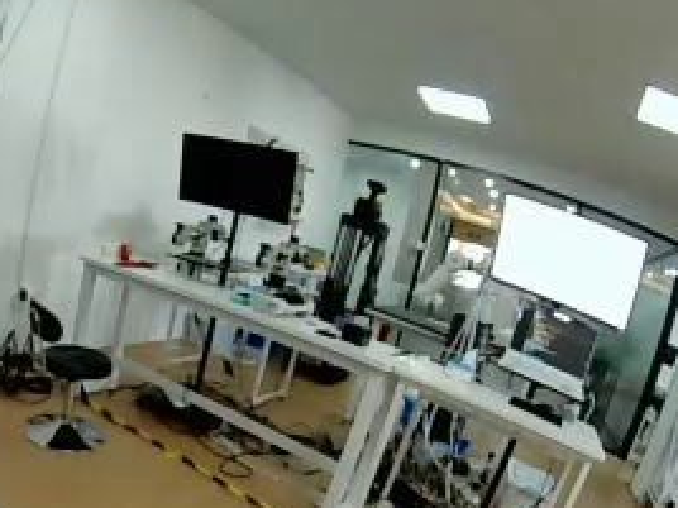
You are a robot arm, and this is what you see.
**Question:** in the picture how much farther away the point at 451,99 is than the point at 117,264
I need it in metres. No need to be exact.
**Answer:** ~2.2 m

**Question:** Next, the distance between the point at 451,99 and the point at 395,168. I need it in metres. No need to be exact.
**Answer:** ~1.5 m

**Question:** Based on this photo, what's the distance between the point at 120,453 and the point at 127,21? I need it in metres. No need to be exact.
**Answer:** ~2.6 m

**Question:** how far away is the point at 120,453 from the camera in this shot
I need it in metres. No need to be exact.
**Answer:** ~2.0 m

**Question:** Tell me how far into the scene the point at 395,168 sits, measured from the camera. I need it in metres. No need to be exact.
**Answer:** ~6.0 m

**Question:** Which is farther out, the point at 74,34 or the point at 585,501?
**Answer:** the point at 585,501

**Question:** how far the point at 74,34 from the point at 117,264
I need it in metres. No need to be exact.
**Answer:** ~1.4 m

